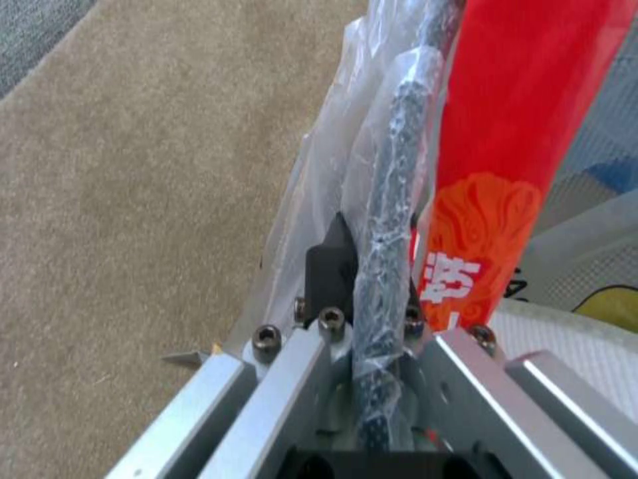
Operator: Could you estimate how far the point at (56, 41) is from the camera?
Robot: 442 millimetres
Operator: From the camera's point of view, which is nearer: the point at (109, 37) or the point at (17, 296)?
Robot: The point at (17, 296)
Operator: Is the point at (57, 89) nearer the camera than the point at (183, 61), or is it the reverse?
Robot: The point at (57, 89)
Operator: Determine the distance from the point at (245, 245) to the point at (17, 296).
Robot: 244 millimetres
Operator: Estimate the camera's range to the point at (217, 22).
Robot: 539 millimetres
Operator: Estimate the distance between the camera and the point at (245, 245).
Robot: 439 millimetres
